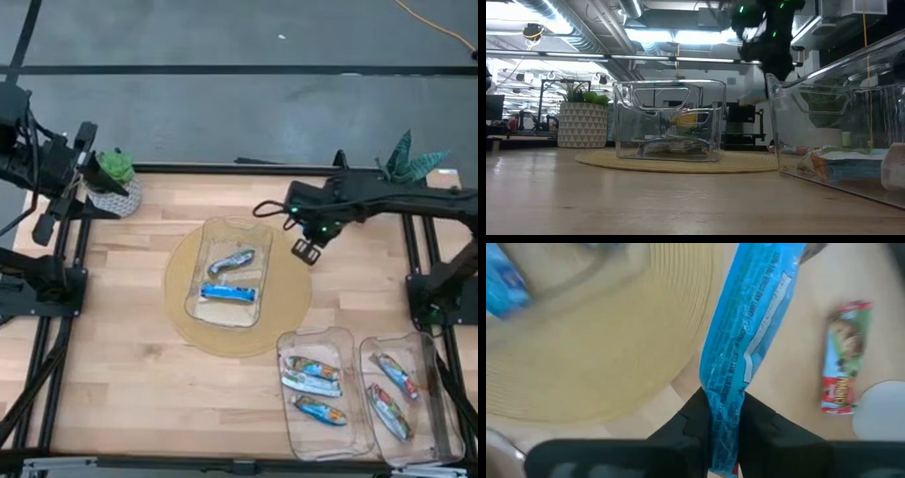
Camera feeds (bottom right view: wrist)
Prompt: What's the as-the-crow-flies distance from the blue granola bar at <748, 321> to the red-and-green bar at <843, 357>? Report lengths in mm.
Response: 206

Prompt: Teleop here, how wide is the red-and-green bar at <843, 357> so I can set the jaws? Report lengths in mm.
Response: 42

Prompt: How far does the red-and-green bar at <843, 357> extend at its longest? Report lengths in mm.
Response: 127

Prompt: please estimate depth for the red-and-green bar at <843, 357>
Report lengths in mm.
Response: 225

